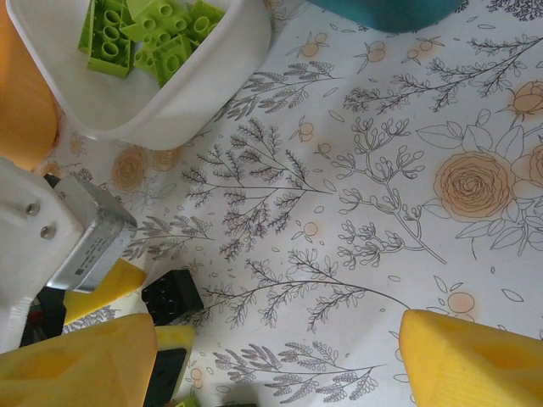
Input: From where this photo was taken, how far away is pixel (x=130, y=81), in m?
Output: 0.300
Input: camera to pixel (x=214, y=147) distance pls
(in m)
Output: 0.257
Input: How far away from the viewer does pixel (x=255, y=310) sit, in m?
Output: 0.222
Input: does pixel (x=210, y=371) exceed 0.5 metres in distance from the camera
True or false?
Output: false
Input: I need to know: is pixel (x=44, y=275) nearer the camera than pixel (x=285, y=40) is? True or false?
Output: true
